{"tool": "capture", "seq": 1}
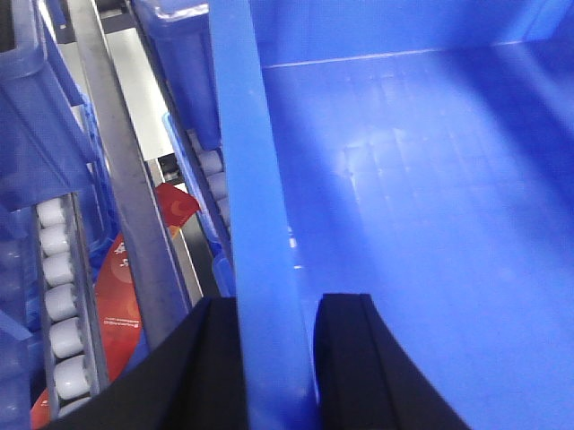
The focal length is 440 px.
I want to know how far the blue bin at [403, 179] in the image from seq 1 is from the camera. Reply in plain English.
I'd say 31.4 cm.
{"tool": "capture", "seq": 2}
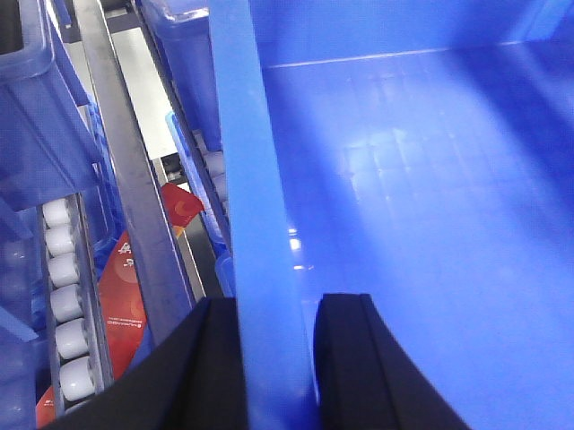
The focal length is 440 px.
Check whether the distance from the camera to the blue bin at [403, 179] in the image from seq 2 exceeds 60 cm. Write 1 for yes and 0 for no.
0
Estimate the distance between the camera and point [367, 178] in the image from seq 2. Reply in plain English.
That's 31.5 cm.
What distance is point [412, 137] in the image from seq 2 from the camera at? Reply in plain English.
The camera is 33.2 cm from point [412, 137] in the image from seq 2.
